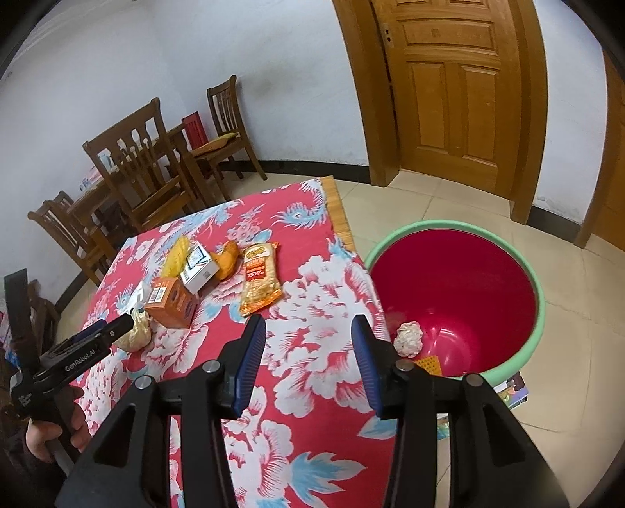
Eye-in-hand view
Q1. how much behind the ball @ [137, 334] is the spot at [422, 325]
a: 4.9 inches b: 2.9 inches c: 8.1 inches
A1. c

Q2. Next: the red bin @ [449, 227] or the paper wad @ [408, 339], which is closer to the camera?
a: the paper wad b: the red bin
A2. b

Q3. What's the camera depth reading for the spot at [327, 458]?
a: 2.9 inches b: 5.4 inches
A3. b

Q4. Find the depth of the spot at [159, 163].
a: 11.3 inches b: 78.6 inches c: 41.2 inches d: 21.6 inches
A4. c

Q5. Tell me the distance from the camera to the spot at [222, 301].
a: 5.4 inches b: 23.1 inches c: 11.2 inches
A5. c

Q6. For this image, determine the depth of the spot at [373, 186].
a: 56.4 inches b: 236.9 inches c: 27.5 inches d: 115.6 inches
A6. a

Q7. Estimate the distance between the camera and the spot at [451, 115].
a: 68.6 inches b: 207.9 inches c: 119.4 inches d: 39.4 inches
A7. d

